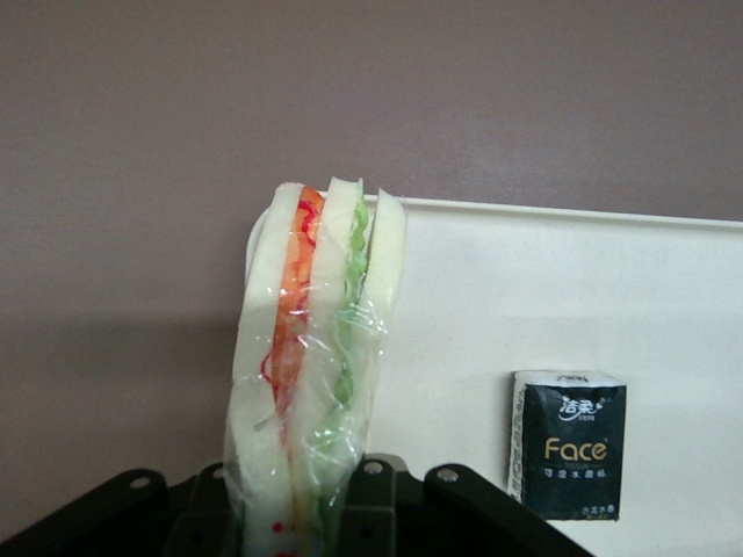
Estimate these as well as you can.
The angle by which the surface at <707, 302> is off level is 0 deg.
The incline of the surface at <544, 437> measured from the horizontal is 14 deg.
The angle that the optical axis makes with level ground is 87 deg.
